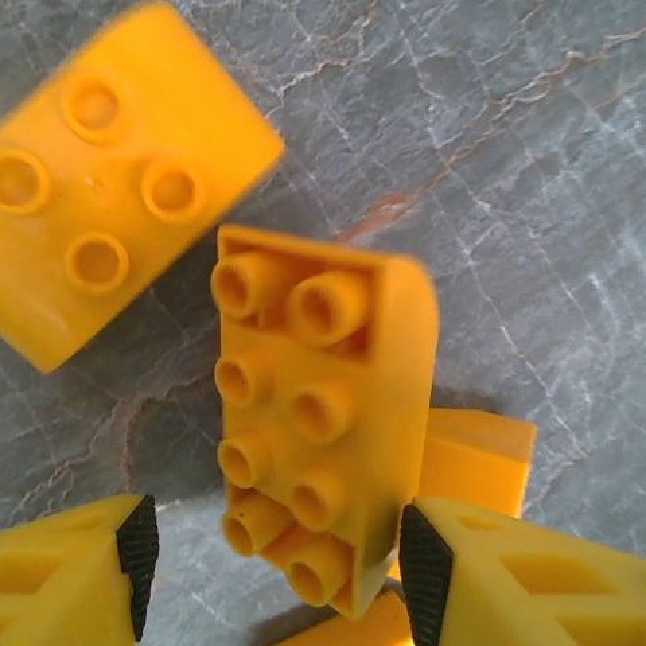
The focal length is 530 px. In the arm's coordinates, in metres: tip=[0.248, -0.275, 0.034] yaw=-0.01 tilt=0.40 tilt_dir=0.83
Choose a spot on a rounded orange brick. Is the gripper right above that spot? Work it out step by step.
Rounded orange brick: at (90, 189)
Going straight down, the gripper lands at: (278, 520)
Error right in the image ≈ -0.028 m
Error up in the image ≈ 0.057 m
Image right, in the arm's axes = (cos(yaw), sin(yaw)) = (cos(-0.01), sin(-0.01)) = (1.000, -0.010)
Image up, in the arm's axes = (-sin(yaw), cos(yaw)) = (0.010, 1.000)
Move = error right × image right + error up × image up = -0.028 × (1.000, -0.010) + 0.057 × (0.010, 1.000) = (-0.027, 0.057) m
New position = tip + move = (0.248, -0.275) + (-0.027, 0.057) = (0.221, -0.218) m
Distance to move = √((-0.027)² + 0.057²) = 0.063 m
Lined up (within 0.02 m)? 0.063 ≥ 0.02, so no
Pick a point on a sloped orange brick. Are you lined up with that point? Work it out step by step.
Sloped orange brick: at (320, 404)
Going straight down, the gripper lands at: (278, 520)
Error right in the image ≈ 0.004 m
Error up in the image ≈ 0.024 m
Image right, in the arm's axes = (cos(yaw), sin(yaw)) = (cos(-0.01), sin(-0.01)) = (1.000, -0.010)
Image up, in the arm's axes = (-sin(yaw), cos(yaw)) = (0.010, 1.000)
Move = error right × image right + error up × image up = 0.004 × (1.000, -0.010) + 0.024 × (0.010, 1.000) = (0.004, 0.024) m
New position = tip + move = (0.248, -0.275) + (0.004, 0.024) = (0.252, -0.251) m
Distance to move = √(0.004² + 0.024²) = 0.024 m
Lined up (within 0.02 m)? 0.024 ≥ 0.02, so no
